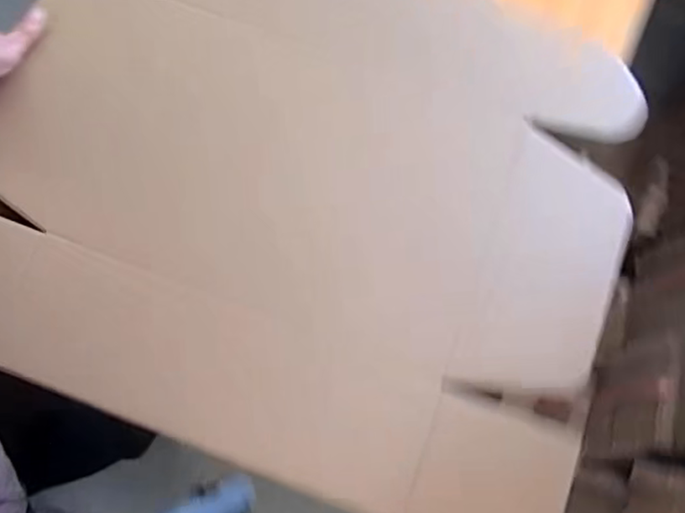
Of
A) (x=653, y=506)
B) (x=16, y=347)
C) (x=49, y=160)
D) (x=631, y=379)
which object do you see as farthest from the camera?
(x=631, y=379)

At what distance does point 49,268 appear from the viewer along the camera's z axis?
22.46 inches

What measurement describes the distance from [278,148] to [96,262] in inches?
8.84

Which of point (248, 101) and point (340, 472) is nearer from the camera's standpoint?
point (340, 472)

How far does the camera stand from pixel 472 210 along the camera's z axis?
0.636 m

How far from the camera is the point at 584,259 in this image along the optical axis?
0.622 meters

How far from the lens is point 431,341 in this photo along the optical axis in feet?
1.965

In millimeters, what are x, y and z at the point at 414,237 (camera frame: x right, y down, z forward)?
(68, -18, 629)

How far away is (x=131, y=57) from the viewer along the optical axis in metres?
0.656

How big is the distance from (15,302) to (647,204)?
1226 mm

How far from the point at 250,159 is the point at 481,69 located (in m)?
0.256

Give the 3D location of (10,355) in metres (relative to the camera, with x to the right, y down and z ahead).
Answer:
(-0.320, 0.095, 0.543)

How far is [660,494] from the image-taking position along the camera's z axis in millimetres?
905

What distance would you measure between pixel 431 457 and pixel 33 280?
421mm

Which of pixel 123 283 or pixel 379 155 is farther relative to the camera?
pixel 379 155

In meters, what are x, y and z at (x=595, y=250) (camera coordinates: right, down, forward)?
(0.241, -0.004, 0.626)

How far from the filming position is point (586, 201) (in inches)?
25.42

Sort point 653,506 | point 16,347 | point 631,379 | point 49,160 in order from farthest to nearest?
point 631,379, point 653,506, point 49,160, point 16,347

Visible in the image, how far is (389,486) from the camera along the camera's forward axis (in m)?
0.561

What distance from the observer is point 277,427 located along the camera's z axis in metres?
0.565

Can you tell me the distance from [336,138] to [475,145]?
0.143m

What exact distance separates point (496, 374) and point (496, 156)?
221 millimetres

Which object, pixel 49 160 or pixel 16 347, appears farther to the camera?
pixel 49 160
